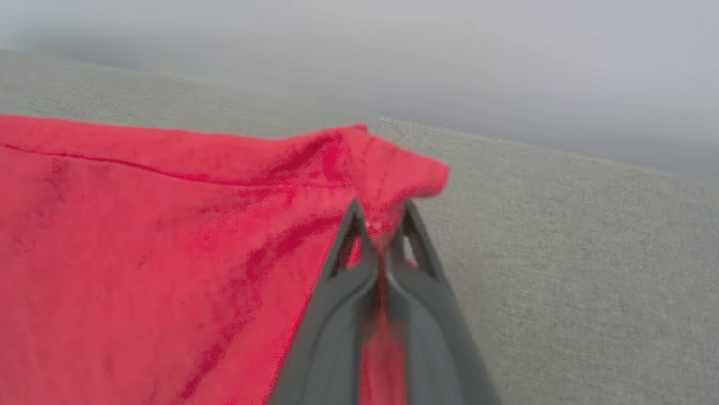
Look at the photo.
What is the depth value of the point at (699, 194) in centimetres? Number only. 32.3
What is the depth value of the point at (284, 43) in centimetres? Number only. 53.4
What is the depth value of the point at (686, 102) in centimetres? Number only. 42.4
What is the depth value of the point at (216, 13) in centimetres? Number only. 52.8
